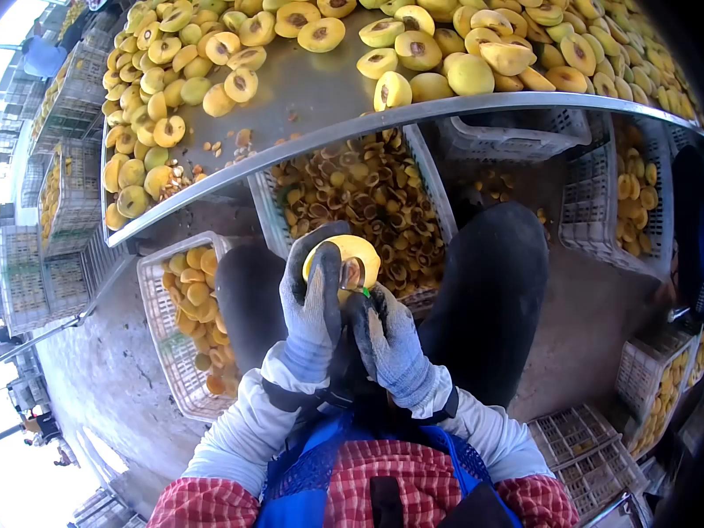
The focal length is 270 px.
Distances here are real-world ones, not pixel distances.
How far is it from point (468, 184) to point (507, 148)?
173 millimetres

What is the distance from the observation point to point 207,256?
0.612 m

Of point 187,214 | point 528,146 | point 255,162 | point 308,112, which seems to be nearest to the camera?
point 255,162

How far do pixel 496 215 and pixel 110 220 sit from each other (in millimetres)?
680

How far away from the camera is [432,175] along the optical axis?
450 millimetres

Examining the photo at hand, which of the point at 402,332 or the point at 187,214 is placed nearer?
the point at 402,332

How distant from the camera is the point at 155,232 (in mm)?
910

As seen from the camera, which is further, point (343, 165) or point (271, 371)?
point (343, 165)

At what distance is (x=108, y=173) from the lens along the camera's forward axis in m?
0.362

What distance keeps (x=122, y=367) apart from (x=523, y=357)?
1887 millimetres

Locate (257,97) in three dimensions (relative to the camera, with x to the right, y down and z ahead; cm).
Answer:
(-15.2, -28.8, 37.8)

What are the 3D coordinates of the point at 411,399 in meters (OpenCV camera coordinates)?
(0.064, 0.136, 0.246)

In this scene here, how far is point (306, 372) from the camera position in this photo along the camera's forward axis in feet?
0.812

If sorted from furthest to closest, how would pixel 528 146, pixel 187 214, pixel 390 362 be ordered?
pixel 187 214 → pixel 528 146 → pixel 390 362

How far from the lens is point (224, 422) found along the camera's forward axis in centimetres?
25.8

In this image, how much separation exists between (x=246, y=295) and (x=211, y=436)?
21.6cm

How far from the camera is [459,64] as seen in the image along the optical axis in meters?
0.251

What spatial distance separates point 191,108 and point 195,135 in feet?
0.255

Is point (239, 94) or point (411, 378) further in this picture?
point (239, 94)

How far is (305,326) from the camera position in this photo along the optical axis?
0.765ft

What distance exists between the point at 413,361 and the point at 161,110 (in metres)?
0.600

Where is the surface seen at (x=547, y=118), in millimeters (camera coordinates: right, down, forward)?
(542, -393, 505)

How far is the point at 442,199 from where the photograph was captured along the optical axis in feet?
1.478
